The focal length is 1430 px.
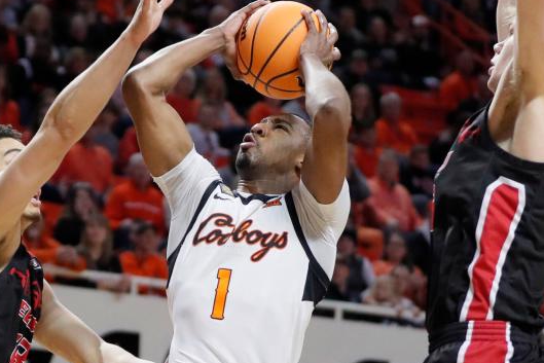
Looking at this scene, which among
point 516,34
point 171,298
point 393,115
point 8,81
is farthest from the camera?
point 393,115

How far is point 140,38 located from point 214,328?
112 cm

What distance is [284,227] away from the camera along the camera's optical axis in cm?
557

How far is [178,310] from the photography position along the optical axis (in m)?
5.42

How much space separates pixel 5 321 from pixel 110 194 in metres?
8.47

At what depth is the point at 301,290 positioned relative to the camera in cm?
551

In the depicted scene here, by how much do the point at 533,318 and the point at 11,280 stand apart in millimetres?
1807

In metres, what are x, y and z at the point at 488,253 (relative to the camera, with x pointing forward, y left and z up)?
(4.52, -0.68, -0.23)

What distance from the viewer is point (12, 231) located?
5.03m

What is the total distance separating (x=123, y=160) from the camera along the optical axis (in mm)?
14177

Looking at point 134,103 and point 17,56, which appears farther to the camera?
point 17,56

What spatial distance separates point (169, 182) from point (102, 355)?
74 cm

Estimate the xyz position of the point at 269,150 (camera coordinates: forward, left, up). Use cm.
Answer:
(582, 1, 12)

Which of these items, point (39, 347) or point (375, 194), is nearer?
point (39, 347)

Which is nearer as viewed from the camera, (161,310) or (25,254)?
(25,254)

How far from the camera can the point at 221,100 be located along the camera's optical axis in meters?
15.2

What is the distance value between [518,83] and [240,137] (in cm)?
1032

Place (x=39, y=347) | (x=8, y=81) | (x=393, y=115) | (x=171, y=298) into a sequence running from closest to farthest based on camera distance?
(x=171, y=298)
(x=39, y=347)
(x=8, y=81)
(x=393, y=115)

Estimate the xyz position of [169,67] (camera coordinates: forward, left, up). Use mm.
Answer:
(5647, 405, 449)

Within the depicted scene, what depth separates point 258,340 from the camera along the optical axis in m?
5.36

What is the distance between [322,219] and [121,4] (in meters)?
11.4

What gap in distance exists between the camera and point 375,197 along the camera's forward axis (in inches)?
589

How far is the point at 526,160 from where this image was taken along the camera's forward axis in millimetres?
4547
